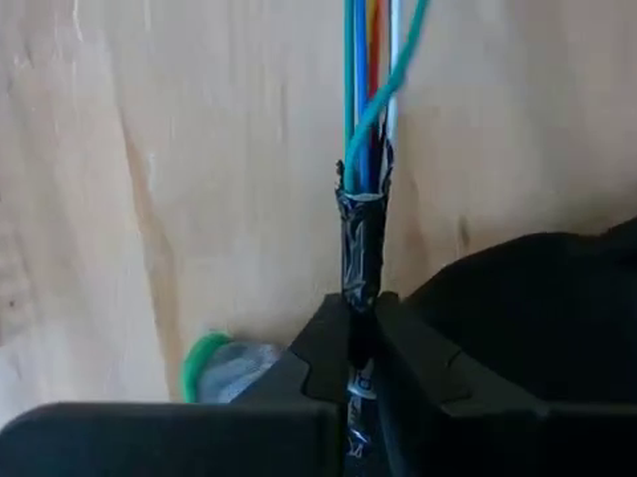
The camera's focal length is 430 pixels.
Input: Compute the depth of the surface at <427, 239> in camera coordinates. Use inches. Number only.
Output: 6.0
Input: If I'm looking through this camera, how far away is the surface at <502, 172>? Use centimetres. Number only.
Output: 14.4
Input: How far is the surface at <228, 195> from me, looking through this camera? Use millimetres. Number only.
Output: 156
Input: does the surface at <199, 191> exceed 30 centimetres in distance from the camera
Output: No.
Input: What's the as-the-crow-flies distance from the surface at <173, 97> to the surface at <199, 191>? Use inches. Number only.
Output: 1.3
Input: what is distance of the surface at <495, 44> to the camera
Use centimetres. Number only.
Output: 13.5
